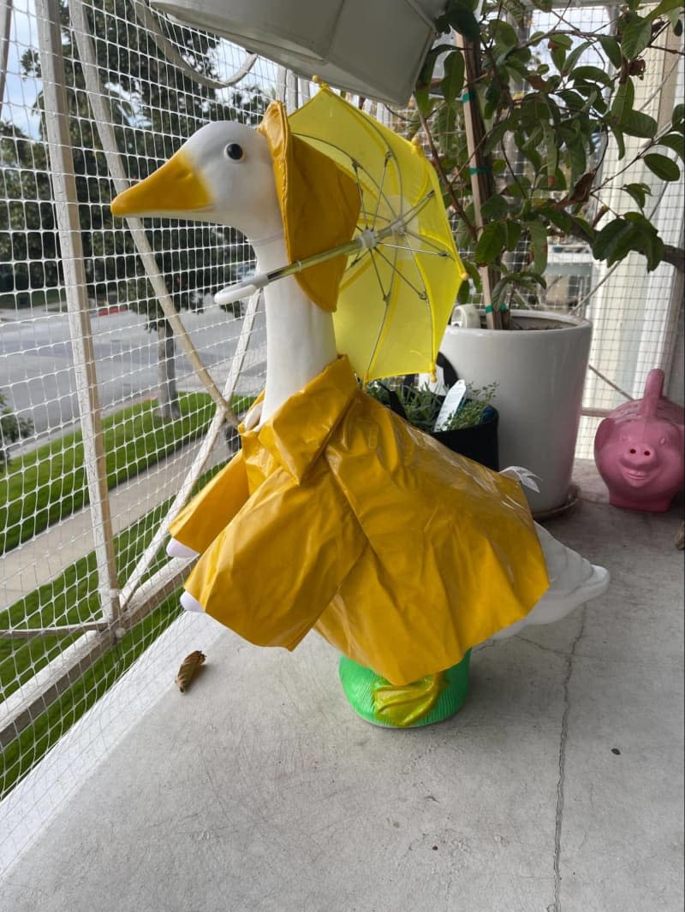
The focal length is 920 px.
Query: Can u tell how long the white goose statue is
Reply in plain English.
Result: Tip to tip, the white goose statue measures about 62.7 cm.
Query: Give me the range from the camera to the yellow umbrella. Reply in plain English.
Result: The photo places the yellow umbrella at a depth of 97.5 cm.
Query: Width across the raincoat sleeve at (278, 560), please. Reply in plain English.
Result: The width of the raincoat sleeve at (278, 560) is 11.9 cm.
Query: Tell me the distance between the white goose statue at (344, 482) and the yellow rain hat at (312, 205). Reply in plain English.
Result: Measured in 3D, the distance from the white goose statue at (344, 482) to the yellow rain hat at (312, 205) is 26.4 cm.
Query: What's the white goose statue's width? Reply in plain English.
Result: The white goose statue is approximately 28.2 cm in width.
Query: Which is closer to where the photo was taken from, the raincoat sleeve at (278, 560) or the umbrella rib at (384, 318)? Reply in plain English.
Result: Between the raincoat sleeve at (278, 560) and the umbrella rib at (384, 318), the one more in the foreground is the raincoat sleeve.
